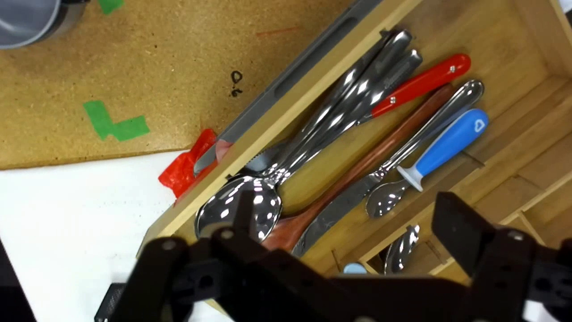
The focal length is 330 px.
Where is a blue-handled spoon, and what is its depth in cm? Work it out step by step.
Position in the image: (467, 126)
Endpoints: (368, 213), (486, 115)
Size in the image = √((486 - 368)² + (213 - 115)²) = 153 px
True size ≈ 12.3 cm
Depth = focal length × true size / size in the image = 330 × 12.3 / 153 = 26.5 cm
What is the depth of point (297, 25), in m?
0.355
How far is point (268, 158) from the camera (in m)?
0.260
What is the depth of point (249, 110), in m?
0.374
